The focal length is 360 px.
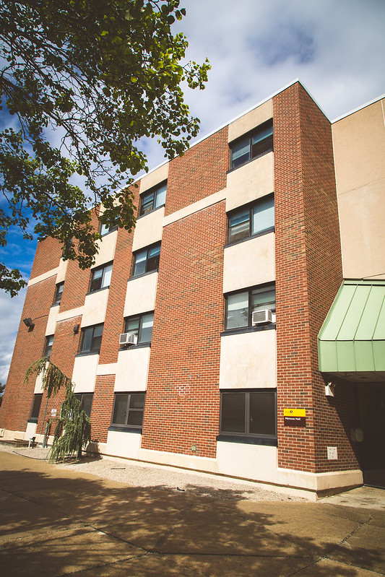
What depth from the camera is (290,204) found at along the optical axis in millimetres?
11695

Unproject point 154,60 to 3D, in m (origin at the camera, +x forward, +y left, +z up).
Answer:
(6.25, 0.66, 3.95)

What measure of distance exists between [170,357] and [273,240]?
5635 mm

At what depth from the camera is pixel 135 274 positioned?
16.8 meters

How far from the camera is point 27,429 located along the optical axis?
19.5 m

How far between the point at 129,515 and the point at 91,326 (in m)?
12.4

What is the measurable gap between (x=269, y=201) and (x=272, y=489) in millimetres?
8966

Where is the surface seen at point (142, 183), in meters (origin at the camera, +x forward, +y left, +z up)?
(18.34, 2.53, 5.36)

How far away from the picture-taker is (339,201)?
1352cm

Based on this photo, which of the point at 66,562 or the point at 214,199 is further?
the point at 214,199

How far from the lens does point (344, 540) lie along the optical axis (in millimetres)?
5543

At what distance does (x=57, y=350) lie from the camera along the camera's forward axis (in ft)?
63.9

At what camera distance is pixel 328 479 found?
9.12 meters

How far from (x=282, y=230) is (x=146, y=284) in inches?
258

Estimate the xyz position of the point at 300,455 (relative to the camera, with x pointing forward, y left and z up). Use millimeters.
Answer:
(9188, -2740, -4248)

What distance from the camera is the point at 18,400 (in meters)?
21.2

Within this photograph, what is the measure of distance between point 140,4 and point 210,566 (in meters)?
7.77

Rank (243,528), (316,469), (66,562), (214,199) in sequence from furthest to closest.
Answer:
1. (214,199)
2. (316,469)
3. (243,528)
4. (66,562)

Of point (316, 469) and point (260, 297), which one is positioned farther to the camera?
point (260, 297)

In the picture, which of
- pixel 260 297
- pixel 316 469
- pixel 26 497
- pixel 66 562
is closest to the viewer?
pixel 66 562

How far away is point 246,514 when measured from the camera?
6.81 m

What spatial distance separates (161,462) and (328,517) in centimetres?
679
